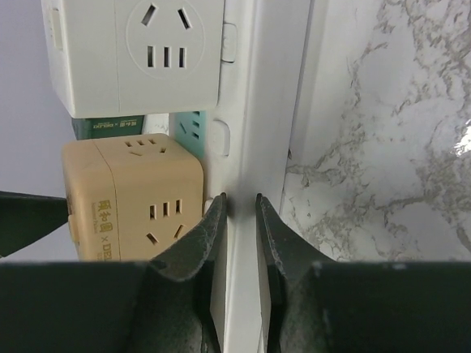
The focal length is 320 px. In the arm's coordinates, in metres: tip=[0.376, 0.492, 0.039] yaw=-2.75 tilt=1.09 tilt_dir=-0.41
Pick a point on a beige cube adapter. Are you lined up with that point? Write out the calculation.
Beige cube adapter: pixel (134, 188)
Going straight down, the gripper lands at: (243, 203)
Offset right in the picture ≈ -0.023 m
Offset up in the picture ≈ 0.010 m
Picture right, in the arm's axes = (cos(yaw), sin(yaw)) = (cos(-2.75), sin(-2.75)) = (-0.924, -0.382)
Picture up, in the arm's axes = (-sin(yaw), cos(yaw)) = (0.382, -0.924)
Move = offset right * picture right + offset up * picture up = -0.023 * (-0.924, -0.382) + 0.010 * (0.382, -0.924) = (0.025, 0.000) m
Target = tip + move = (0.376, 0.492) + (0.025, 0.000) = (0.401, 0.492) m
Length of the move = sqrt(0.025^2 + 0.000^2) = 0.025 m
Lined up (within 0.02 m)? 0.025 >= 0.02, so no
